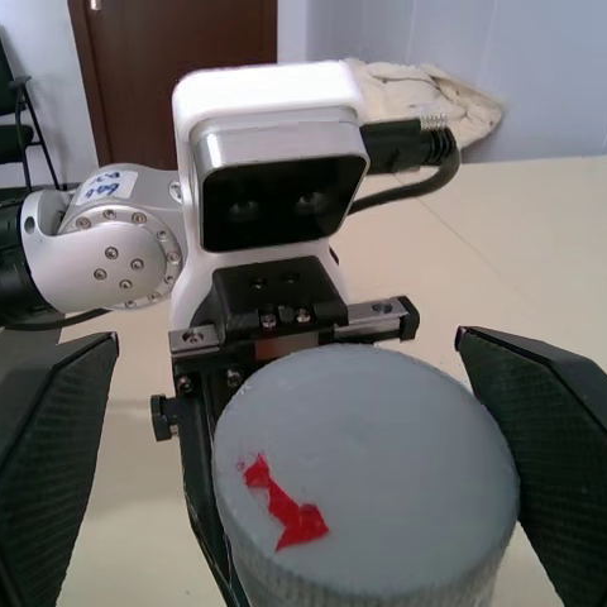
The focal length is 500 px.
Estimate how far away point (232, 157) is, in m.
0.107
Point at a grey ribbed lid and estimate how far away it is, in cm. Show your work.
Location: (366, 468)
Endpoints: (213, 476), (516, 476)
Span in the image = 516 - 213 = 303 px
True span ≈ 4.6 cm
Distance from the camera = focal length * true span / span in the image = 500 * 4.6 / 303 = 7.6 cm
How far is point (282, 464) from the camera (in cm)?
7.6
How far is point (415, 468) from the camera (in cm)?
7.7
